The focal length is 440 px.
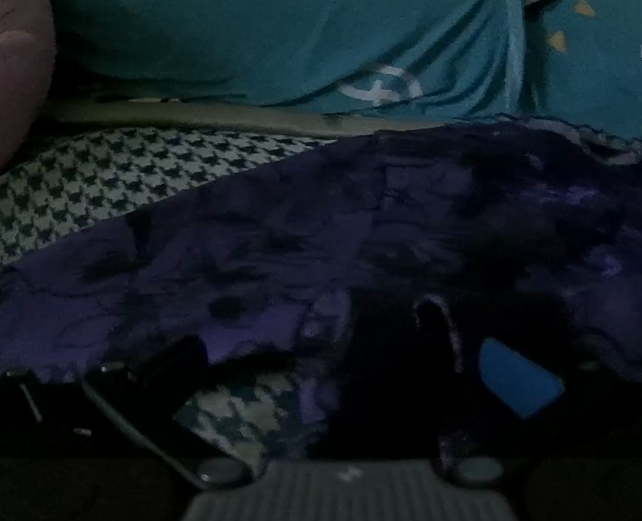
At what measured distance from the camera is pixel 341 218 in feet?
0.883

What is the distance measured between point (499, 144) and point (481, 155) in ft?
0.071

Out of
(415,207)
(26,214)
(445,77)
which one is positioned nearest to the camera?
(415,207)

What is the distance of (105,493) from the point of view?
0.177 ft

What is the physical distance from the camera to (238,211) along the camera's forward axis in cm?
28.0

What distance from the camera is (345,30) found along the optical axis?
34.4 cm

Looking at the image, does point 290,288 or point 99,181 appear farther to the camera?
point 99,181

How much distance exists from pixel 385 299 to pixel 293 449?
7.9 centimetres

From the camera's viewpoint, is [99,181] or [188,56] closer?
[99,181]

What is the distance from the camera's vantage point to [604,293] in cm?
22.2

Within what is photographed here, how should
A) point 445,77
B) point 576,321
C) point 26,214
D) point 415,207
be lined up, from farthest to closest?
point 445,77, point 26,214, point 415,207, point 576,321

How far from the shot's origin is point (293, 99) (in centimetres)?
37.7

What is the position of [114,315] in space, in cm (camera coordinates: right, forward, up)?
(-11.5, 22.3, -3.1)

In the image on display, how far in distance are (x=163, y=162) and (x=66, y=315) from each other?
0.161 m

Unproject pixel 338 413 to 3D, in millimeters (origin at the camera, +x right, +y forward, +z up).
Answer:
(6, 168, -61)

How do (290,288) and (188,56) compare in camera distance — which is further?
(188,56)

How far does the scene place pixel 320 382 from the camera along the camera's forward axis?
172 mm

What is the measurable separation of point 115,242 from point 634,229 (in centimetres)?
35.4

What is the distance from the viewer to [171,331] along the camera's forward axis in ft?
0.682

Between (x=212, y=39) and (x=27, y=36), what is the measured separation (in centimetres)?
18.5

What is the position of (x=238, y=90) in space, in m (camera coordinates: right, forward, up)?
(-0.079, 0.386, 0.159)

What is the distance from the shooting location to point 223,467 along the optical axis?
63mm

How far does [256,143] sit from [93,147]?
0.500ft
